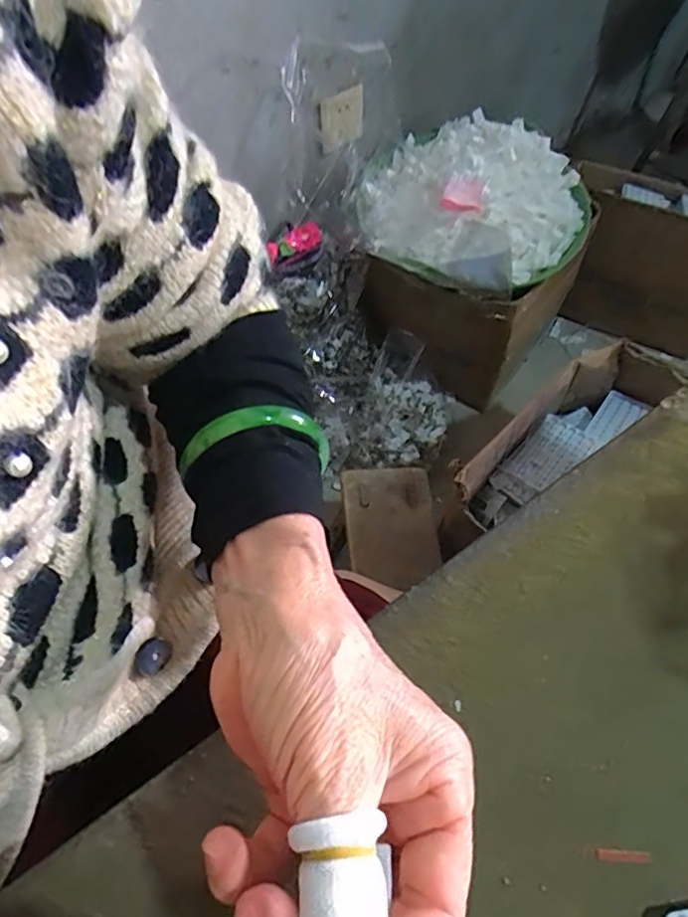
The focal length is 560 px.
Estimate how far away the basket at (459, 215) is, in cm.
93.8
